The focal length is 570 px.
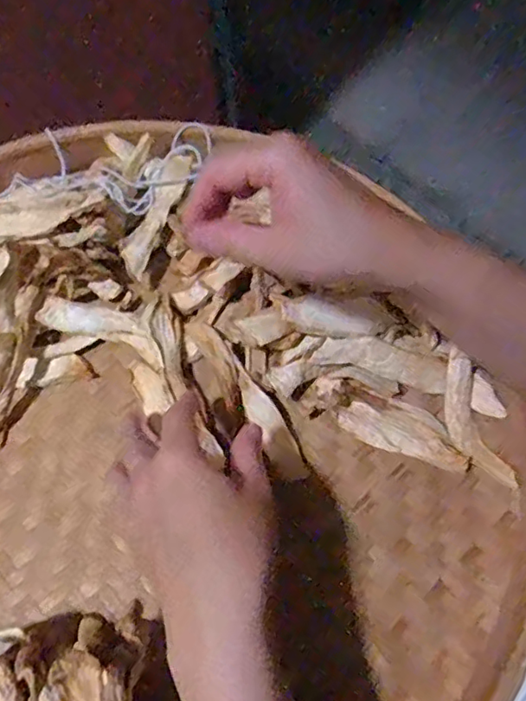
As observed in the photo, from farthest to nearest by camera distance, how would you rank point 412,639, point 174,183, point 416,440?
point 174,183
point 416,440
point 412,639

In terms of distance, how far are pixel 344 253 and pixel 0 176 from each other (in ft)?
1.145

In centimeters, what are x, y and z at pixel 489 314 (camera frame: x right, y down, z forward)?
(14.1, -2.2, 35.6)

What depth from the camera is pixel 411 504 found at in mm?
406

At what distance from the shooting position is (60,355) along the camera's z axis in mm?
436

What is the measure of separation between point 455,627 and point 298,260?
0.877 ft

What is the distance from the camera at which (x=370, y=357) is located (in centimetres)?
41.0

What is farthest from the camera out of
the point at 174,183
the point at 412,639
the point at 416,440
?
the point at 174,183

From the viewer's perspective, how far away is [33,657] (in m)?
0.296

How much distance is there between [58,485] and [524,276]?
33.9 centimetres

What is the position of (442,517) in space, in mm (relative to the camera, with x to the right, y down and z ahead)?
(129, 120, 405)

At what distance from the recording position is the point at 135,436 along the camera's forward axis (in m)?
0.339

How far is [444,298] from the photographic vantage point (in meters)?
0.353

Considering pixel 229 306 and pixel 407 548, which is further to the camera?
pixel 229 306

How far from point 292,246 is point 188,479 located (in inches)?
5.32

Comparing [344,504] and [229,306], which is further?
[229,306]

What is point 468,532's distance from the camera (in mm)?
402

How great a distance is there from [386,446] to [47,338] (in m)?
0.275

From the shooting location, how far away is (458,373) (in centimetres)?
42.2

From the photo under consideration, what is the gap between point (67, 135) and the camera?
19.64 inches

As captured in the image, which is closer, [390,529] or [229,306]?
[390,529]

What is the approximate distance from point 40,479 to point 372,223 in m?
0.291

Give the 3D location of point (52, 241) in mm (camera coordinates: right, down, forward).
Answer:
(-161, -83, 437)
